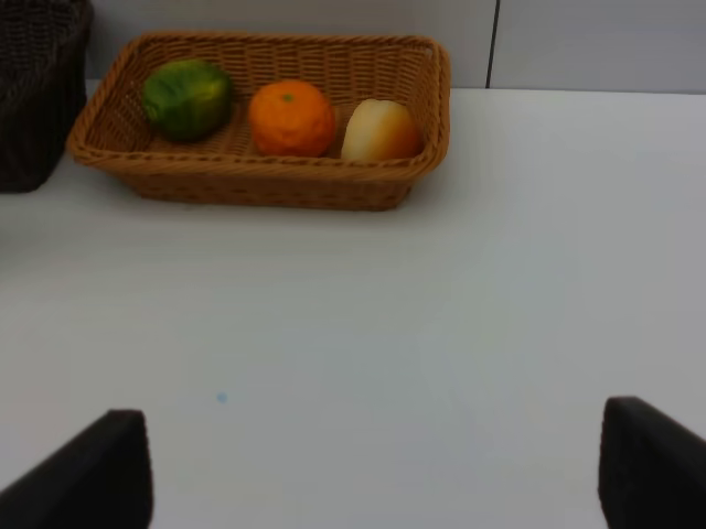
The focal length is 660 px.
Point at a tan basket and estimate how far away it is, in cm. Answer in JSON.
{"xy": [266, 182], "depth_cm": 51.7}
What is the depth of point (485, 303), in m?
0.479
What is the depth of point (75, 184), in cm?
59.6
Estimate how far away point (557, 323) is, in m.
0.464
